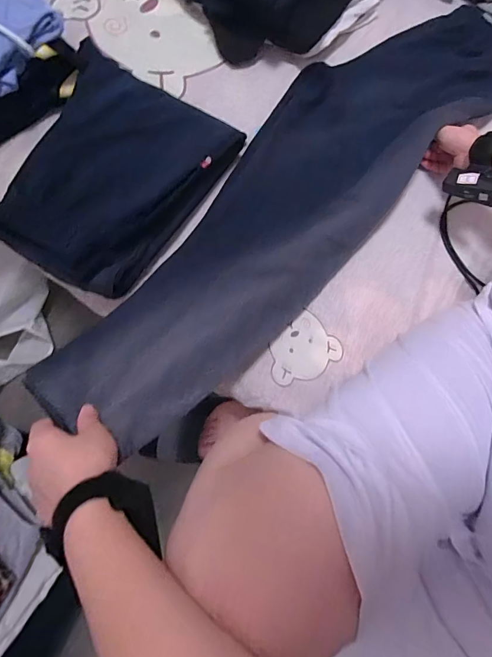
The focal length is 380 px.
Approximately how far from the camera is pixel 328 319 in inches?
21.62

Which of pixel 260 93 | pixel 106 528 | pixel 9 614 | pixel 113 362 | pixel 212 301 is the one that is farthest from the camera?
pixel 9 614

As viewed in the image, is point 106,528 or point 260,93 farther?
point 260,93

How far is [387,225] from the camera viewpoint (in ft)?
1.811

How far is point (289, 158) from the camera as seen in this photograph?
22.66 inches

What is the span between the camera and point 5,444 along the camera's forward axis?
0.975 meters

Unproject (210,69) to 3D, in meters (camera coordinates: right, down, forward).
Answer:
(-0.064, -0.474, 0.622)

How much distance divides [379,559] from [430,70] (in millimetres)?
700

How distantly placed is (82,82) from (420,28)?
0.602 m

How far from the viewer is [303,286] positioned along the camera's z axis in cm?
55.0

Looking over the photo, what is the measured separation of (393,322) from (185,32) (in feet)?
2.096

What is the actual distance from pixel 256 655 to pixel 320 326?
0.364 meters

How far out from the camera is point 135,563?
288mm

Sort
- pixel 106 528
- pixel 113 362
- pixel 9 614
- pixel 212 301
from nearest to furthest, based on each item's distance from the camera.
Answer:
pixel 106 528 → pixel 113 362 → pixel 212 301 → pixel 9 614

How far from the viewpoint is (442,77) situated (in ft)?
1.804

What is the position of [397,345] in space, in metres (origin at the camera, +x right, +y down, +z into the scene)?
(0.166, 0.012, 0.411)

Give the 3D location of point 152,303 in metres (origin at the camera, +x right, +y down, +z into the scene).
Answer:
(-0.119, -0.043, 0.524)

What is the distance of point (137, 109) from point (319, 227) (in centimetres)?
34.5

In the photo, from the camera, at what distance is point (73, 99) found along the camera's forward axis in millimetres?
586

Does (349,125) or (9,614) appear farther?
(9,614)

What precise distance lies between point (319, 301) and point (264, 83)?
0.402m

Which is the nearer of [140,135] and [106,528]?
[106,528]

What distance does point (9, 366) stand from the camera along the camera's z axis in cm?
106.4
